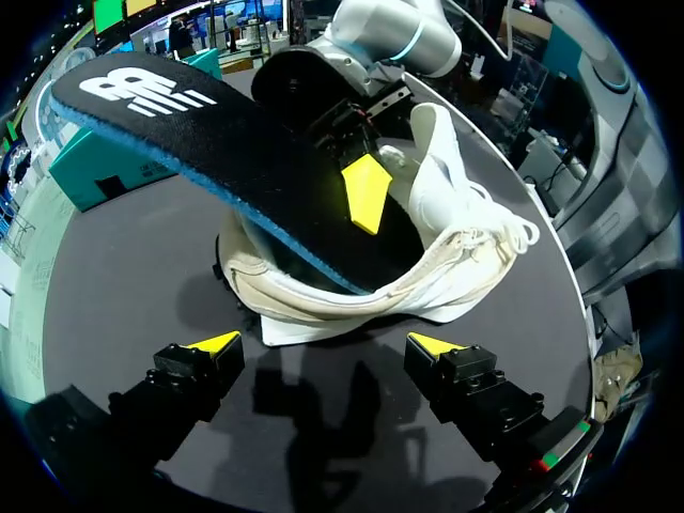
Identify whichever of the insole at <203, 135> and point <338, 189> lies farther from the camera. Answer in a sentence. Answer: Point <338, 189> is the farther one.
Which one's further back, point <169, 125> or point <345, 378>? Answer in a sentence. Answer: That would be point <345, 378>.
Depth check: which is nearer the camera, point <257, 73> or point <337, 237>? Answer in a sentence. Answer: Point <337, 237> is closer.
camera to point <353, 250> distance pls
Answer in a sentence. Answer: It's 0.107 meters away.
